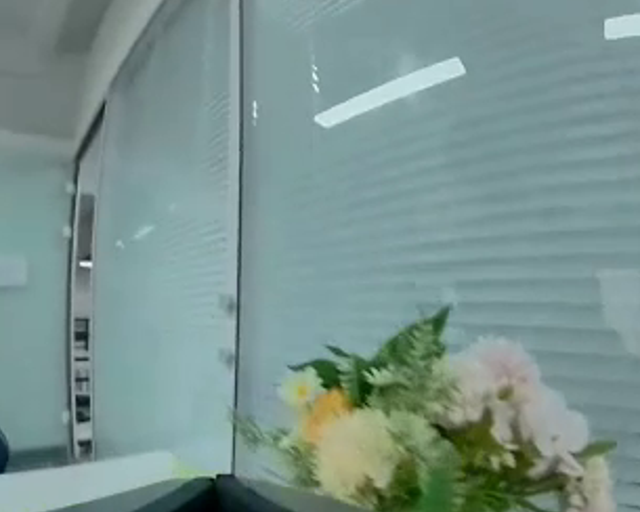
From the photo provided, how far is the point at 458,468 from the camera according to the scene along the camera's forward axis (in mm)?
150

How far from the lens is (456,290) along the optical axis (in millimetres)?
346

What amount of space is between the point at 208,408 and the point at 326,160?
498 mm

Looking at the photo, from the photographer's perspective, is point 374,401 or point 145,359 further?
point 145,359

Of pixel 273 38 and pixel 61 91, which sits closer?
pixel 273 38

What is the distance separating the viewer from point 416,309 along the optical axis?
0.37 metres

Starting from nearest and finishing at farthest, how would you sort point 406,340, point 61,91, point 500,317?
point 406,340, point 500,317, point 61,91

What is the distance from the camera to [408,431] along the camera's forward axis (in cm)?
16.8

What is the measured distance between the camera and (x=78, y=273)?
1816 mm

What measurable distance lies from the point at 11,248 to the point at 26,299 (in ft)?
1.21

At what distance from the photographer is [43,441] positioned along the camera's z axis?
1.38 meters

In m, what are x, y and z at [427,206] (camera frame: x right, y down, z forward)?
(0.123, -0.057, 0.381)

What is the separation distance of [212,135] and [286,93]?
0.716 ft

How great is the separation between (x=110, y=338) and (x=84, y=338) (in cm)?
122.8

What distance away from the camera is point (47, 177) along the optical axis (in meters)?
1.74

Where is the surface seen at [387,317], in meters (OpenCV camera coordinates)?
(0.082, 0.072, 0.387)

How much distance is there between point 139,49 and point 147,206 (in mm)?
881

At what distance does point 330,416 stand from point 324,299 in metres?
0.24

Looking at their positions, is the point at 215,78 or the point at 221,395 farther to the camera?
the point at 215,78

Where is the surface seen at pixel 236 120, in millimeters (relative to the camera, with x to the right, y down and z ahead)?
(-154, -276, 616)

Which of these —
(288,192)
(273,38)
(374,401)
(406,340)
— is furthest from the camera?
(273,38)

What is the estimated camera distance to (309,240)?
476 millimetres

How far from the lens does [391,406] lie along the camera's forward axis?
188 mm
